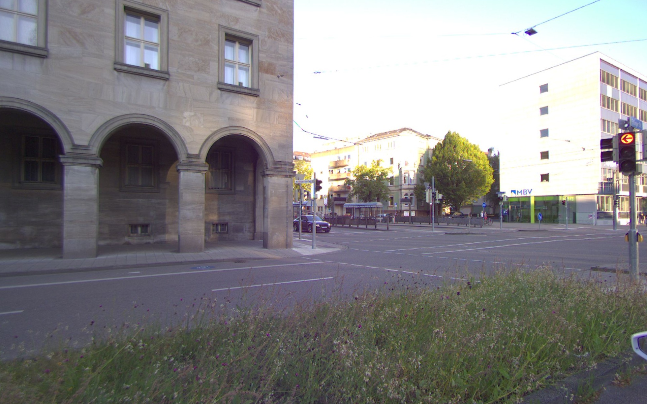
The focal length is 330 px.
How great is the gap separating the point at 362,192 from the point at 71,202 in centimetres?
5194

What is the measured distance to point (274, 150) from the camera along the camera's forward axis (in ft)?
48.8

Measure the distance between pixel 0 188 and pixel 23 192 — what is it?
72cm

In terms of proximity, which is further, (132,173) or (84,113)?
(132,173)

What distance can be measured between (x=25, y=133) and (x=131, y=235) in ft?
18.3

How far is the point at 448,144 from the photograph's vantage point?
56.6m

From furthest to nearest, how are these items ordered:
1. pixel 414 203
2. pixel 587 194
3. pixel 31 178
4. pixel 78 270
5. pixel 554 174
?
pixel 414 203
pixel 554 174
pixel 587 194
pixel 31 178
pixel 78 270

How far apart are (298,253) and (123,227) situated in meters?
8.13

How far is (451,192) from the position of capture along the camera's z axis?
55489 mm

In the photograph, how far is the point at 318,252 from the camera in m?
13.8

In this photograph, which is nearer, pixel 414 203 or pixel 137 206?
pixel 137 206

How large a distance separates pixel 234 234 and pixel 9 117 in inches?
393

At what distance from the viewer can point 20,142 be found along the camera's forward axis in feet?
44.1

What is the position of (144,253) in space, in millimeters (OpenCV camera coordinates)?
(-6672, 1712, 12191)

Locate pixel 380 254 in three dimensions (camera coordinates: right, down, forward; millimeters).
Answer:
(2192, 1898, 13210)

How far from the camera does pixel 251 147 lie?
707 inches

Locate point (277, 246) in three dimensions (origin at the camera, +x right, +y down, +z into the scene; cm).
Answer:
(-215, 183, 1479)

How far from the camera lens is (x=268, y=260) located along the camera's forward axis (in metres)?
11.6

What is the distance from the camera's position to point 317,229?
28.6 m

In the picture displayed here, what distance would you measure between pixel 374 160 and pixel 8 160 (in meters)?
54.3

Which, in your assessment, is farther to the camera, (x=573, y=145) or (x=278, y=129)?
(x=573, y=145)

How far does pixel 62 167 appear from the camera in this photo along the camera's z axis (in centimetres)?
1114

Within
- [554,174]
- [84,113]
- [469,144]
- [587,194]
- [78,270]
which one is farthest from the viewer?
[469,144]
